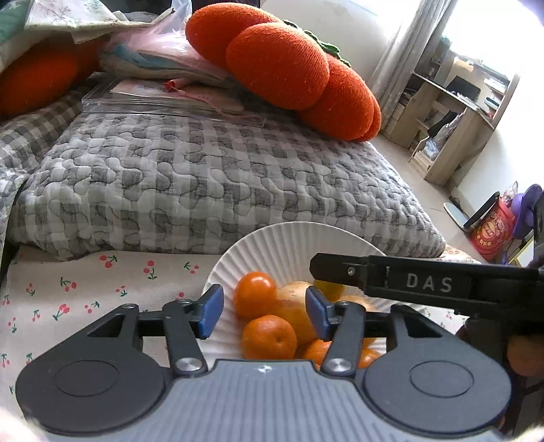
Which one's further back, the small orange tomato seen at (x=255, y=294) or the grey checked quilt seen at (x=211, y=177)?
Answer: The grey checked quilt.
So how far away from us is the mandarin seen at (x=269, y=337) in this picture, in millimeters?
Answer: 148 millimeters.
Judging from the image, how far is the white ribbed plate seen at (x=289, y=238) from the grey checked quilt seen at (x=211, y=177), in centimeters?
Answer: 9.0 centimeters.
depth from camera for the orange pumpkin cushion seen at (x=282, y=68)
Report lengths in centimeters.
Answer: 24.1 centimeters.
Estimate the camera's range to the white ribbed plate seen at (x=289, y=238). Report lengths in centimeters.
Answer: 23.0 centimeters.
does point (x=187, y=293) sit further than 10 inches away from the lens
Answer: No.
